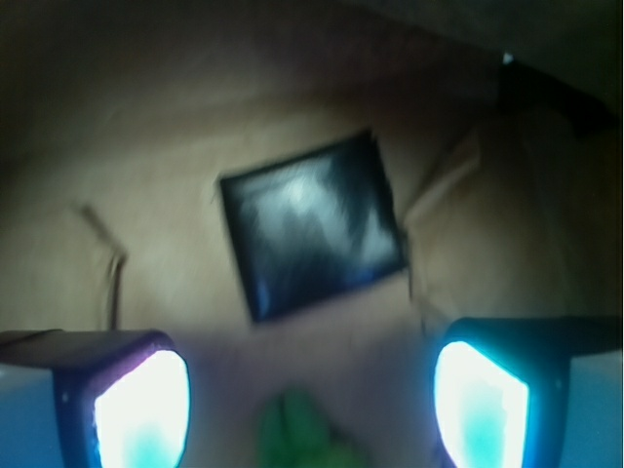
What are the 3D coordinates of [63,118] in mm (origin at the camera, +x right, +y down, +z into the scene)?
(-76, -39, 99)

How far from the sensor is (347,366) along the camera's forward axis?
0.106 metres

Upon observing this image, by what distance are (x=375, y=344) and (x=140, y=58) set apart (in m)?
0.116

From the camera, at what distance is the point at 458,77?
0.360 feet

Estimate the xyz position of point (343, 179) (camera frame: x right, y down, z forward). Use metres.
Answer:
(0.013, -0.016, 0.089)

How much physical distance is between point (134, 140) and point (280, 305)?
7.4 centimetres

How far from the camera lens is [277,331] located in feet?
0.350

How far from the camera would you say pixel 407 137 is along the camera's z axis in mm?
110

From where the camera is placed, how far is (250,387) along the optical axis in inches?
4.11

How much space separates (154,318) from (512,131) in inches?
5.56

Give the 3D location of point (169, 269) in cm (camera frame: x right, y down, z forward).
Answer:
(-4.2, 1.0, 10.6)

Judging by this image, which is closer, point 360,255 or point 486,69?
point 360,255

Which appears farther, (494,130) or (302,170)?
(494,130)

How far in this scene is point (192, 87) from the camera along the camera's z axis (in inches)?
4.03

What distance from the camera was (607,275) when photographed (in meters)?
0.108

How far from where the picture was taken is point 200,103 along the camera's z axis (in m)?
0.105

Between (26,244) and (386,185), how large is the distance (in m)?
0.120

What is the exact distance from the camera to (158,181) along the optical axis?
108mm

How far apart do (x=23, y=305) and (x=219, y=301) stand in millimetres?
68

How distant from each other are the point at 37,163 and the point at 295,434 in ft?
0.403
